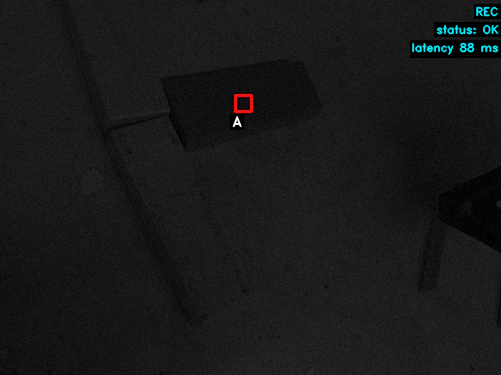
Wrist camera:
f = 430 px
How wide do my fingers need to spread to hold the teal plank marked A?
Something like 4cm.

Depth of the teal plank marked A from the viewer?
22cm from the camera.

